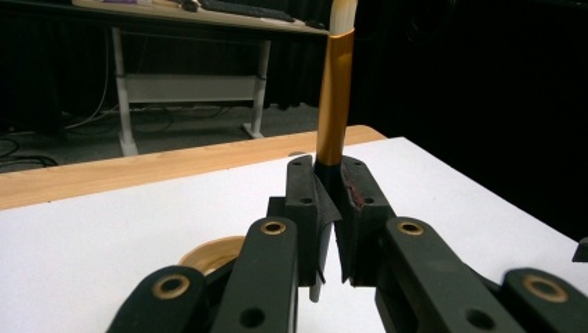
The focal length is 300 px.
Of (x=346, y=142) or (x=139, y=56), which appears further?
(x=139, y=56)

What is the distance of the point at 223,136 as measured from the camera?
189.3cm

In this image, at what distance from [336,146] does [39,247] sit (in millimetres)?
308

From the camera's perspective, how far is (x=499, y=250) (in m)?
0.387

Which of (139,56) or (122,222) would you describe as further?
(139,56)

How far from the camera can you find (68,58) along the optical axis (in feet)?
4.448

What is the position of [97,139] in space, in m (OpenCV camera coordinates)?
(-1.063, -0.149, 1.616)

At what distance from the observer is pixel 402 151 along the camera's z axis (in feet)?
1.909

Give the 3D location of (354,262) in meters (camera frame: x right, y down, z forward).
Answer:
(0.016, 0.026, 0.081)

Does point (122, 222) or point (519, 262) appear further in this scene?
point (519, 262)

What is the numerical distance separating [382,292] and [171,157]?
435 millimetres

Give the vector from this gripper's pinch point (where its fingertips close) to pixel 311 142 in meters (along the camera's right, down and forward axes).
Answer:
(0.023, -0.055, 0.462)

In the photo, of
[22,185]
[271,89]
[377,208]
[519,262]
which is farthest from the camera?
[271,89]

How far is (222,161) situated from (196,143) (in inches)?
54.25

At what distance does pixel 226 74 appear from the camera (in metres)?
1.723

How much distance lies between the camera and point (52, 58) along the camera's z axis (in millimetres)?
1309

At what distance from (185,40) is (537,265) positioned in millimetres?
1616

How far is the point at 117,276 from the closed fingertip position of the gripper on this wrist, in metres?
0.236

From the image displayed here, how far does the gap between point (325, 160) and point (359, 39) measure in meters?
1.440

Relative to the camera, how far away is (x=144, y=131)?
1761 millimetres

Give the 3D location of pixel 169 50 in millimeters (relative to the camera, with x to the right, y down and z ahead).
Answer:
(-629, -587, 1511)

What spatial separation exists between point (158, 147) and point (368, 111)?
3.750 ft

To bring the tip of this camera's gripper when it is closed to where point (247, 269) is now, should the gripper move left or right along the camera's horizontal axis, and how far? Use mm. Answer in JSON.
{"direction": "left", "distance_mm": 19}

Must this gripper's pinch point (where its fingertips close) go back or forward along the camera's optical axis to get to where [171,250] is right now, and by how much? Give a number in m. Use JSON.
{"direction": "forward", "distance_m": 0.178}

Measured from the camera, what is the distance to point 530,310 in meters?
0.050

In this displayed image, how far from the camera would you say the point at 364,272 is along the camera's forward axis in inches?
3.21

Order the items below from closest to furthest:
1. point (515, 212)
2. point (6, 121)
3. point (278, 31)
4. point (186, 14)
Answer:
point (515, 212) → point (186, 14) → point (278, 31) → point (6, 121)
